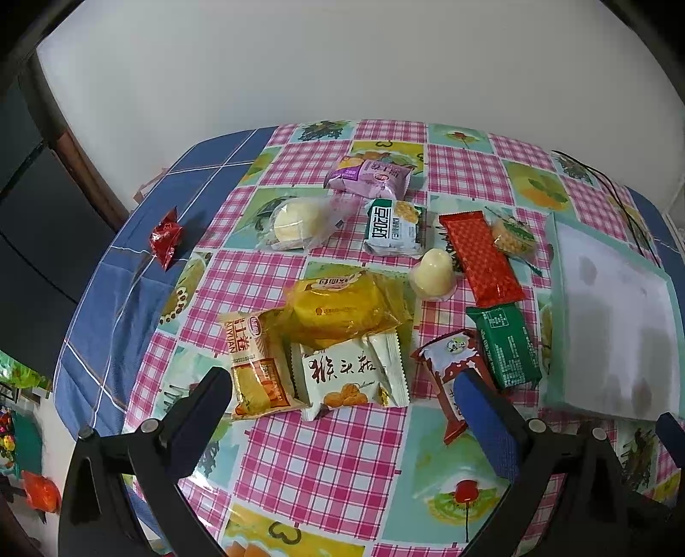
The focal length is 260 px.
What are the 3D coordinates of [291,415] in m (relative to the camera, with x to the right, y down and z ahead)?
(-0.041, 0.100, 0.198)

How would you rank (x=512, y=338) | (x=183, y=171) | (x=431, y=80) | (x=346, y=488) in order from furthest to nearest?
1. (x=183, y=171)
2. (x=431, y=80)
3. (x=512, y=338)
4. (x=346, y=488)

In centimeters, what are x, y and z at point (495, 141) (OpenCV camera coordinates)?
(27.5, -27.2, 35.2)

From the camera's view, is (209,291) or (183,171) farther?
(183,171)

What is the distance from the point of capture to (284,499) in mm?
157

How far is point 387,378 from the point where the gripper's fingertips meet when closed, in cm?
7.6

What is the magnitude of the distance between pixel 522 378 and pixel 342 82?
1.762ft

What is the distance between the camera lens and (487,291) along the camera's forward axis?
220mm

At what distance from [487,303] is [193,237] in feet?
1.24

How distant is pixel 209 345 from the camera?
0.24 m

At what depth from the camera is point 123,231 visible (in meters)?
0.39

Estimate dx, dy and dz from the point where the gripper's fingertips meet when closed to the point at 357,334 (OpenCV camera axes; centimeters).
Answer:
(1.3, -0.3, 7.6)

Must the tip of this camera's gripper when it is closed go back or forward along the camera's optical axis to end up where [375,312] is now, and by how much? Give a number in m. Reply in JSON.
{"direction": "forward", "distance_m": 0.065}

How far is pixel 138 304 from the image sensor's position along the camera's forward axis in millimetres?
284

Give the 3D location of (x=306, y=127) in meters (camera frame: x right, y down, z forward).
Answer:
(-0.066, -0.321, 0.430)

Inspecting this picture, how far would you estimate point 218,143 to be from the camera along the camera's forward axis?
19.73 inches

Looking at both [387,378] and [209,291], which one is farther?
[209,291]

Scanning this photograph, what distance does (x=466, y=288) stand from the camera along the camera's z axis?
9.24 inches

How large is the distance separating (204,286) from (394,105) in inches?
17.65

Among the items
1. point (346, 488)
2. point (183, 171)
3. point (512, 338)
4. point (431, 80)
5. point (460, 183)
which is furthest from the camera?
point (183, 171)

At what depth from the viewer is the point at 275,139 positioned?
432 mm

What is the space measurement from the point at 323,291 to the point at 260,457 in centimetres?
14.8

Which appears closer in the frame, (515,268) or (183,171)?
(515,268)

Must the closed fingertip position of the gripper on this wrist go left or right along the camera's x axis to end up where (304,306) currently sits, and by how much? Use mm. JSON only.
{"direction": "left", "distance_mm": 28}

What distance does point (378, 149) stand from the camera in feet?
1.19

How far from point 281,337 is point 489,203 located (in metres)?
0.29

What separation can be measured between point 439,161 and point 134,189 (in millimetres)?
1181
